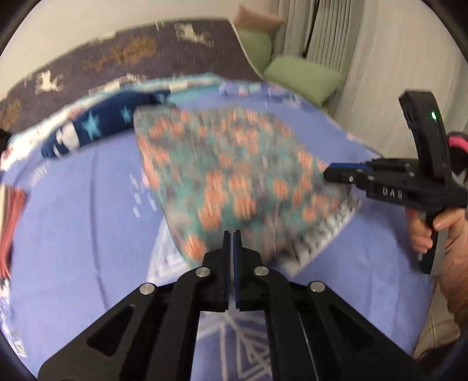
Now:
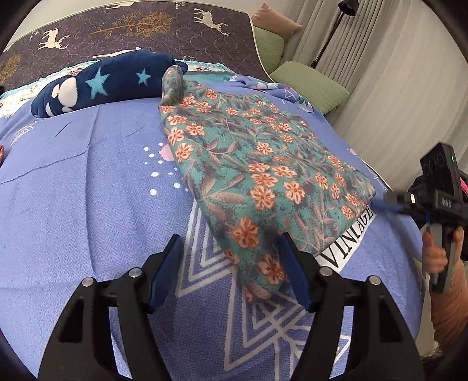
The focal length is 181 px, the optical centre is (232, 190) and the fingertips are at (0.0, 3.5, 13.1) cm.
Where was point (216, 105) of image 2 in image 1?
[188, 127]
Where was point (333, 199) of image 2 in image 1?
[292, 203]
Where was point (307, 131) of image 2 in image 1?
[279, 133]
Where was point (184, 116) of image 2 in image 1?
[154, 147]
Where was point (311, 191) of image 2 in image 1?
[263, 201]
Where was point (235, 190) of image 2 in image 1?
[187, 207]
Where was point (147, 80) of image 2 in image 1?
[130, 115]
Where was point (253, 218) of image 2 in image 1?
[199, 234]
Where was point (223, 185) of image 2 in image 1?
[179, 204]
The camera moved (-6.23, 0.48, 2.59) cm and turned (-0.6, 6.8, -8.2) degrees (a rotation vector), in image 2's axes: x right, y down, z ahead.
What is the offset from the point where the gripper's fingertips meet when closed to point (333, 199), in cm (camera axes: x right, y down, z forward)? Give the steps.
Match in image 1: (292, 203)
Lens distortion: too large to triangulate
Estimated depth ≈ 15.9 cm
Right of the camera ≈ 10.0 cm
Down from the camera ≈ 0.9 cm
Offset = (right, down, depth) - fingertips = (10.0, 0.9, 15.9) - (0.0, 3.5, 13.1) = (10.0, -2.6, 2.8) cm
Between the fingers? no
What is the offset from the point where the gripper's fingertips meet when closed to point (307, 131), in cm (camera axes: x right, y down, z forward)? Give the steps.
Match in image 1: (279, 133)
Lens distortion: too large to triangulate
Estimated depth ≈ 25.6 cm
Right of the camera ≈ 12.0 cm
Down from the camera ≈ -9.3 cm
Offset = (right, down, depth) - fingertips = (12.0, -9.3, 25.6) - (0.0, 3.5, 13.1) = (12.0, -12.8, 12.5) cm
Between the fingers? no
